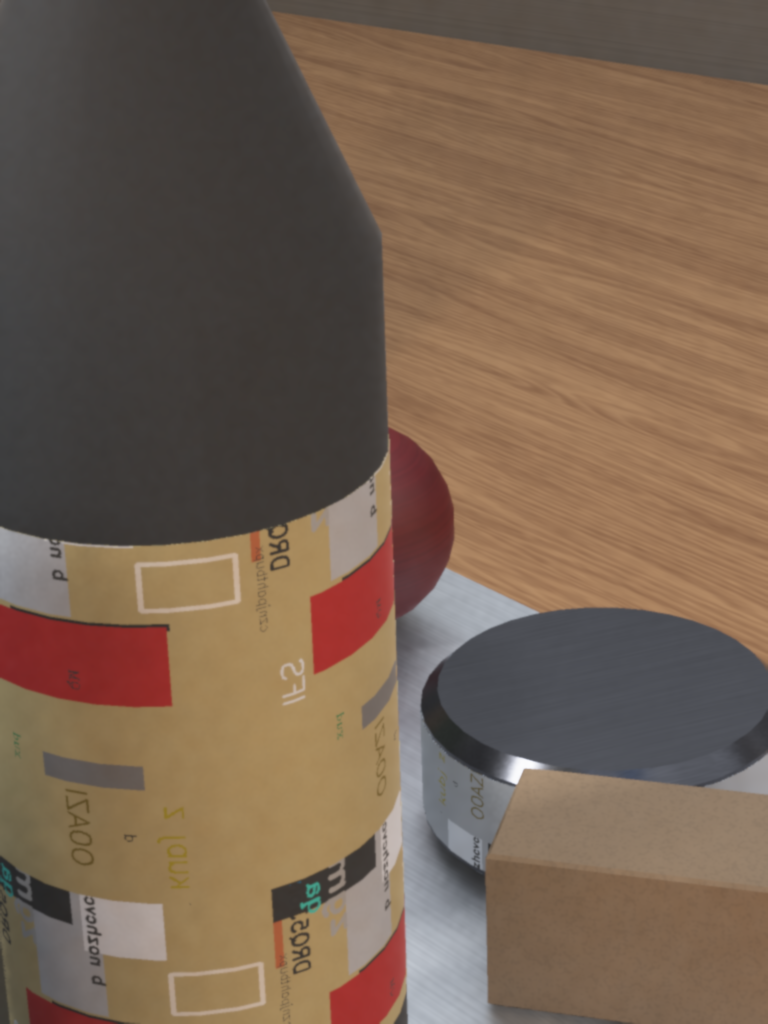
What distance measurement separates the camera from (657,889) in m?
0.51

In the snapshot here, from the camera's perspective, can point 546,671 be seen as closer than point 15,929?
No

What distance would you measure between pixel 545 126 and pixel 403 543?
3308 millimetres

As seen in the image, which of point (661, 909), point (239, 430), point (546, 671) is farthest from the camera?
point (546, 671)

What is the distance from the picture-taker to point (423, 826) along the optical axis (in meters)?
0.59

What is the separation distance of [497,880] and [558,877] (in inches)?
0.51

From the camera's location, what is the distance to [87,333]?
0.38 metres

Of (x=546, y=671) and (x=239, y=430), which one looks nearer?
(x=239, y=430)

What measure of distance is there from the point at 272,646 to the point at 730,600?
207.4 centimetres

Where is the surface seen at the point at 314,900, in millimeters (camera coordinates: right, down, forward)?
(-12, 66, 430)

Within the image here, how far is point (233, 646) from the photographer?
403 mm

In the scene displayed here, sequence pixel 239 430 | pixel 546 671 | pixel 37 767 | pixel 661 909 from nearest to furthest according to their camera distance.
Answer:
pixel 239 430 < pixel 37 767 < pixel 661 909 < pixel 546 671

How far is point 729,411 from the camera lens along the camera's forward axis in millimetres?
2869

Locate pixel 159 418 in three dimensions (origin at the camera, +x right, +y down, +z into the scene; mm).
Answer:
(-34, -14, 384)

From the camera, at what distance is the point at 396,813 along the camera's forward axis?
44.9 cm

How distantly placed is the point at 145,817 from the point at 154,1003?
0.04 m

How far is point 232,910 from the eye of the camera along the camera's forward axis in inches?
16.66

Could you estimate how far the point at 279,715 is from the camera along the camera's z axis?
1.351 feet

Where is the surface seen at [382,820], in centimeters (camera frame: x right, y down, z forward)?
(0.0, 5.4, 44.1)

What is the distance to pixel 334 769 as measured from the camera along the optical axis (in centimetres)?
42.3

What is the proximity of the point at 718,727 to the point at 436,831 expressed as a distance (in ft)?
0.23

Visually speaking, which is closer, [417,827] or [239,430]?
[239,430]

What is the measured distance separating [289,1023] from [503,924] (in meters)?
0.09
